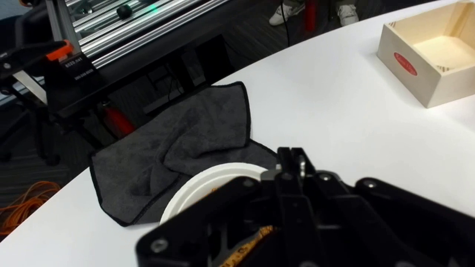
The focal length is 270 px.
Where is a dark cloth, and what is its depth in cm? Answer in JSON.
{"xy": [193, 138], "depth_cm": 39.2}
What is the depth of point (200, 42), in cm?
47.1
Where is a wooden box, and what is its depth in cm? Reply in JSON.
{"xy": [419, 36], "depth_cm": 44.4}
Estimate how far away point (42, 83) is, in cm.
45.6
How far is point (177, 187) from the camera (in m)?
0.360
